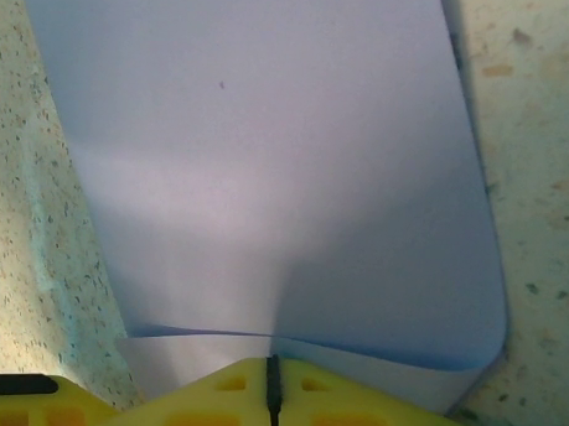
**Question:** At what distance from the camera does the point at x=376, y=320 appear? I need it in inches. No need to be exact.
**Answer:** 3in.

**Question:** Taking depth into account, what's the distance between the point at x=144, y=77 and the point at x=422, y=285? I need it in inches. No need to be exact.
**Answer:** 3in.

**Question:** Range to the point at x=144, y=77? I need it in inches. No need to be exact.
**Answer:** 4in.

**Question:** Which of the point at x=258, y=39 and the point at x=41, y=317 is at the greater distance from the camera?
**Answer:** The point at x=41, y=317.

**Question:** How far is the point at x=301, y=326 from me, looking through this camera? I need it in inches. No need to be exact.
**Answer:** 4in.

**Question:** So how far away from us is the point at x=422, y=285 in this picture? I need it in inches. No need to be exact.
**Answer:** 3in.

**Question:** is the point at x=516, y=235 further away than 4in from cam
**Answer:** No.

